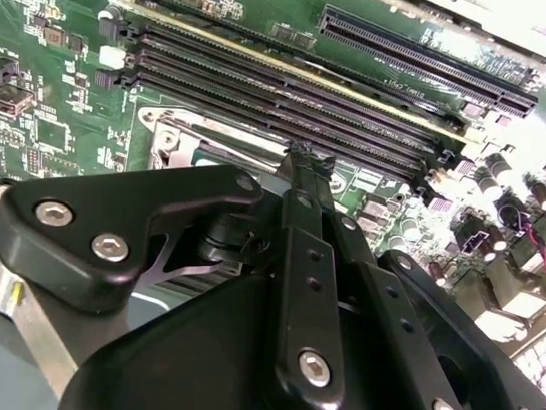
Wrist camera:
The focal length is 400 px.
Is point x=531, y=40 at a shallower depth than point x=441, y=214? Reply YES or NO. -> YES.
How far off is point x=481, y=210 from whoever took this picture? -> 19.4cm.
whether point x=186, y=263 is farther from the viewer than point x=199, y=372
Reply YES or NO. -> YES.
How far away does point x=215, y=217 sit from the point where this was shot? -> 10.5cm.
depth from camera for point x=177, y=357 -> 6.2cm.
